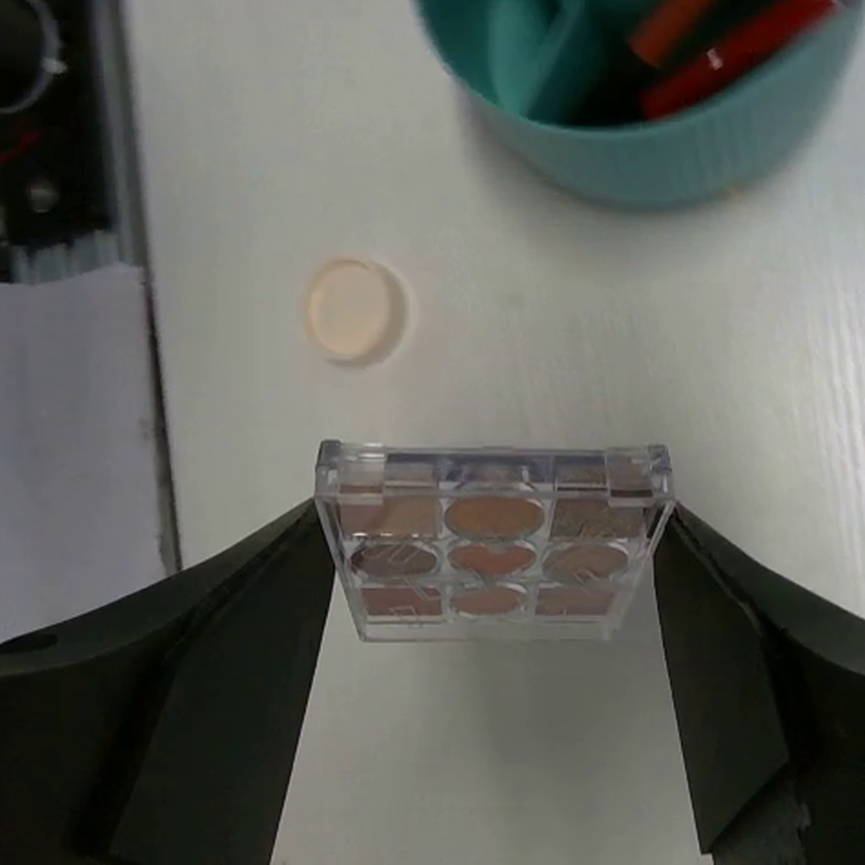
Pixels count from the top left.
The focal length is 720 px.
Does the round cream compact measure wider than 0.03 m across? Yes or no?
Yes
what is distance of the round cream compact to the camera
0.334 m
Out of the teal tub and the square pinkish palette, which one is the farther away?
The teal tub
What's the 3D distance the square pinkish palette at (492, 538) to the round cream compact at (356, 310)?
0.226 m
